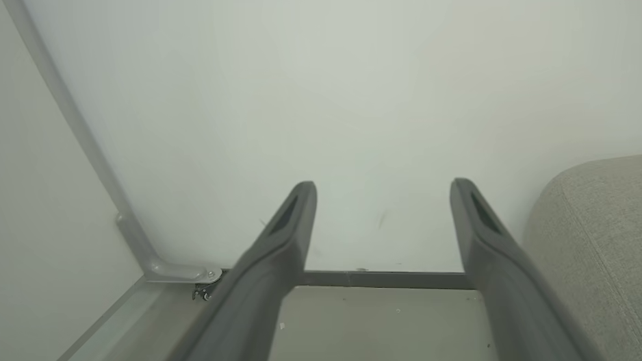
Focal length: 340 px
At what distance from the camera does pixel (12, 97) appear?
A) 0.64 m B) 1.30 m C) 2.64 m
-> A
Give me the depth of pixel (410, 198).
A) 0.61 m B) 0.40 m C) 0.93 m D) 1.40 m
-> A
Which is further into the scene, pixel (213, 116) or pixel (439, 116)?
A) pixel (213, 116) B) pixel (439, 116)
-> A
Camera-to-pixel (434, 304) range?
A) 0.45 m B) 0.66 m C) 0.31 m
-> B
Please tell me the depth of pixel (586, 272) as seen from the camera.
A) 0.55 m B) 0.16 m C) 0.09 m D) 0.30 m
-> D
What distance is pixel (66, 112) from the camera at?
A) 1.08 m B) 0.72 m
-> B
